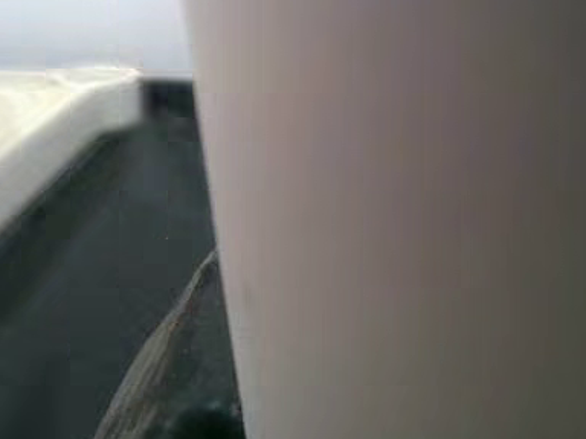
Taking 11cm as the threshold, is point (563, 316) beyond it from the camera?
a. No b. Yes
a
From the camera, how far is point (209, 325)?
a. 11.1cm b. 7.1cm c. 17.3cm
b
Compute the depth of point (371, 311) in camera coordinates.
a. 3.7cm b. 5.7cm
b
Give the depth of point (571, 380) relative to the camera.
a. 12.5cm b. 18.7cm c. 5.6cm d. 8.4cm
c
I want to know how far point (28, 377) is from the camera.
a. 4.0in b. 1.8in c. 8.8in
c
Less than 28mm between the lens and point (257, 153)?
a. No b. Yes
a
